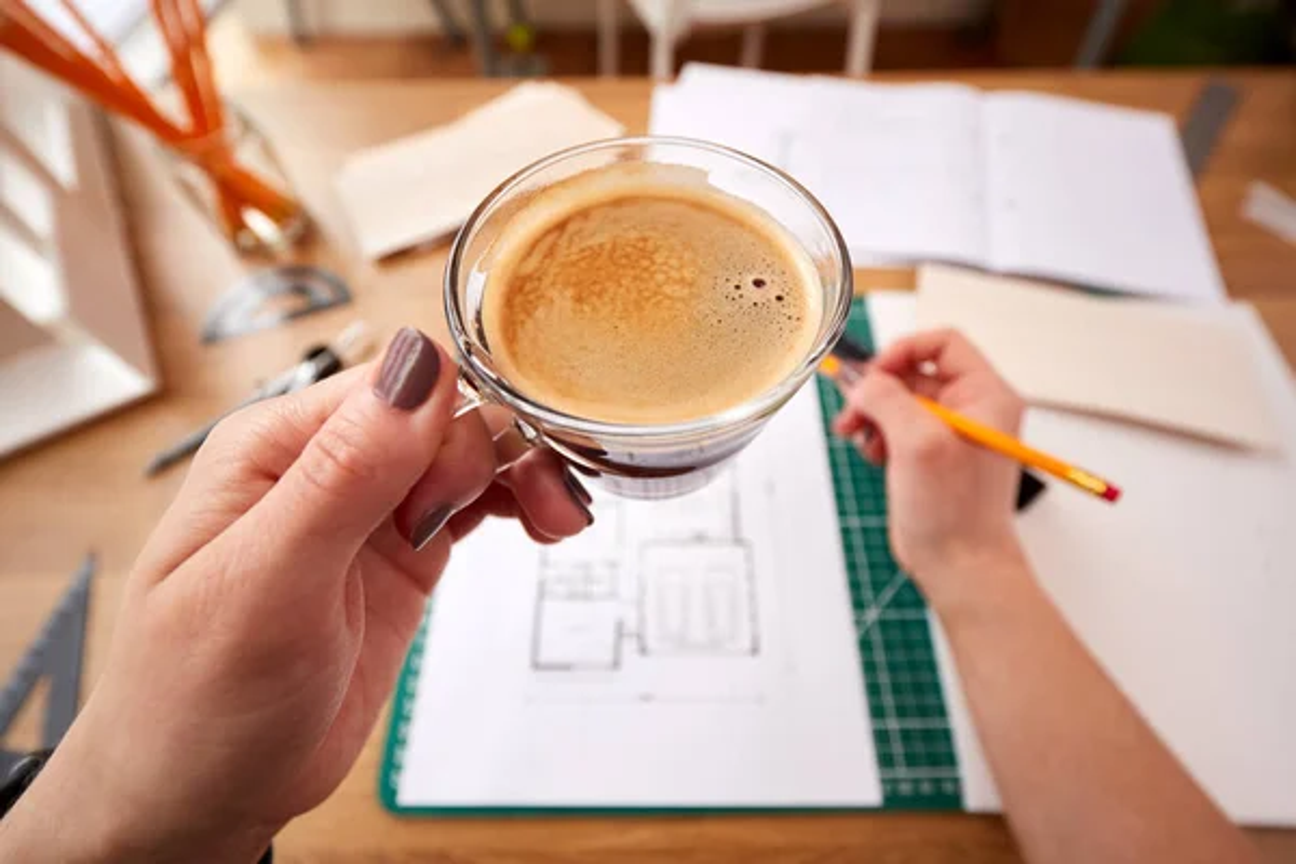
Operator: Out of the spiral notebook near 970,173 and the green cutting mat near 875,629, which is closer in?
[A] the green cutting mat
[B] the spiral notebook
Robot: [A]
Operator: Looking at the picture, what's the actual width of the green cutting mat near 875,629?
[A] 10.3 inches
[B] 17.4 inches
Robot: [A]
